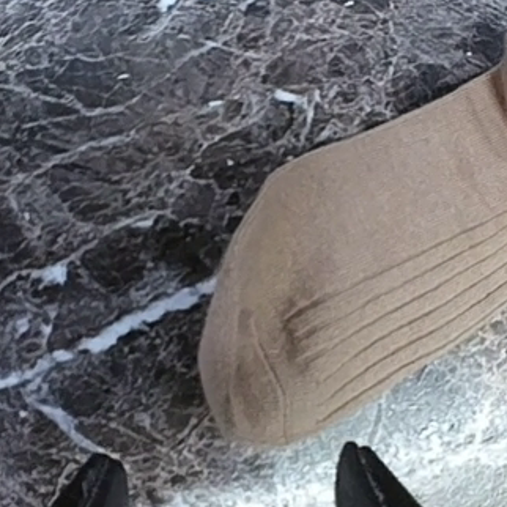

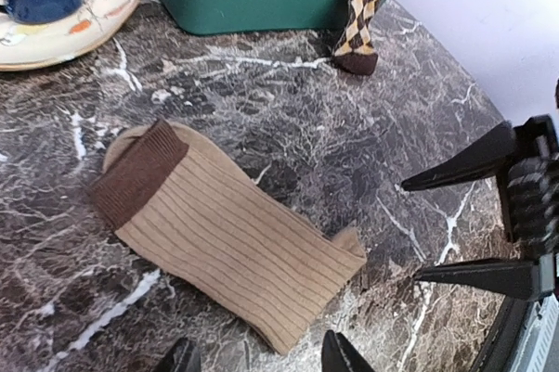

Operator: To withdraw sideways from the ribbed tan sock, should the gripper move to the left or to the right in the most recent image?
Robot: right
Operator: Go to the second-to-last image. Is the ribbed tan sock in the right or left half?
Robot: right
